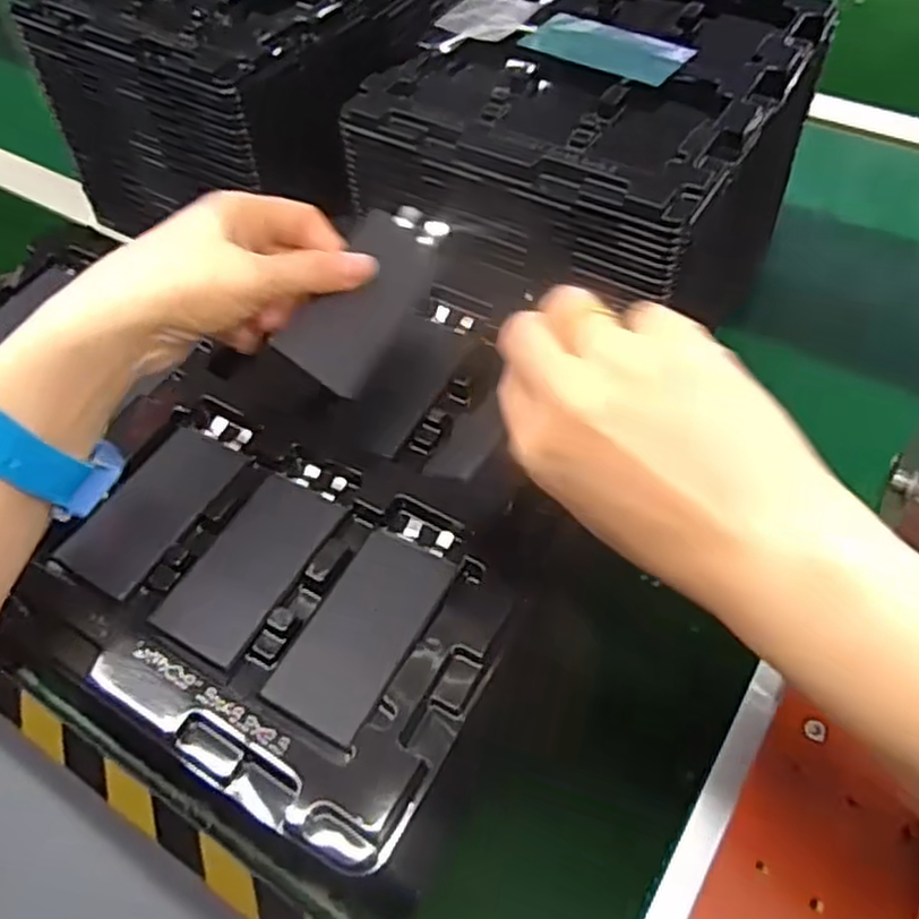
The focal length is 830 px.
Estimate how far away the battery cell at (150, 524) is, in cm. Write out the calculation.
Opposite edges: (82, 581), (220, 442)
Physical size ~ 9.0 cm
Size in the image = sqrt((220 - 82)**2 + (581 - 442)**2) = 196 px
Depth = focal length * physical size / size in the image = 830 * 9.0 / 196 = 38.1 cm
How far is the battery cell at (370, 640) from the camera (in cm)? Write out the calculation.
Opposite edges: (417, 545), (302, 724)
Physical size ~ 8.7 cm
Size in the image = sqrt((417 - 302)**2 + (724 - 545)**2) = 213 px
Depth = focal length * physical size / size in the image = 830 * 8.7 / 213 = 33.9 cm
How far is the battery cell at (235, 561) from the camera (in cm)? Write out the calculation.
Opposite edges: (307, 488), (186, 649)
Physical size ~ 8.7 cm
Size in the image = sqrt((307 - 186)**2 + (649 - 488)**2) = 201 px
Depth = focal length * physical size / size in the image = 830 * 8.7 / 201 = 35.9 cm
